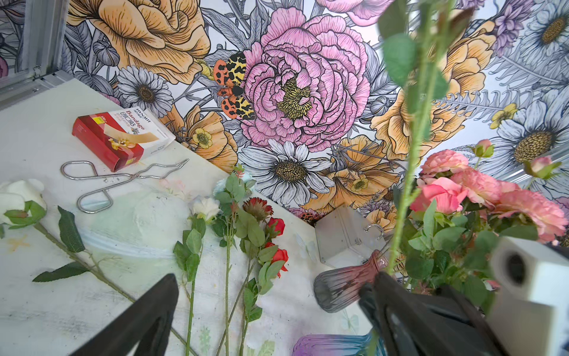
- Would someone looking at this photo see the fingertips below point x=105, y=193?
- yes
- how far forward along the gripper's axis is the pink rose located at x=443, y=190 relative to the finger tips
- 22.1cm
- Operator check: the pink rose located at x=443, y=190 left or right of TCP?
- right
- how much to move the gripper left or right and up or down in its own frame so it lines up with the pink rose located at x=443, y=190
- right by 27.6cm, down by 8.8cm
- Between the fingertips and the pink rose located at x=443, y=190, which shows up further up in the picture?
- the pink rose located at x=443, y=190
